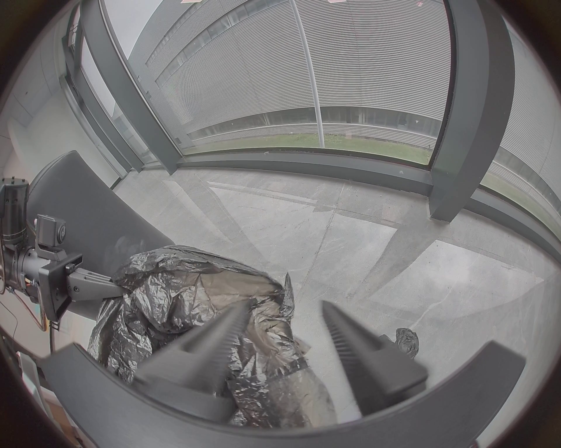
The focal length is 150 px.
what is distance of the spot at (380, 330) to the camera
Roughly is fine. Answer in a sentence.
The distance from the camera to the spot at (380, 330) comes out to 8in.
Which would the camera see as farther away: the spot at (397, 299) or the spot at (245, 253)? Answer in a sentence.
In terms of distance to the camera, between the spot at (397, 299) and the spot at (245, 253) the larger belongs to the spot at (245, 253).
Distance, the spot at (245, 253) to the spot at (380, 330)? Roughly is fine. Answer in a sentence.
Measured in 3D, the distance from the spot at (245, 253) to the spot at (380, 330) is 14in.
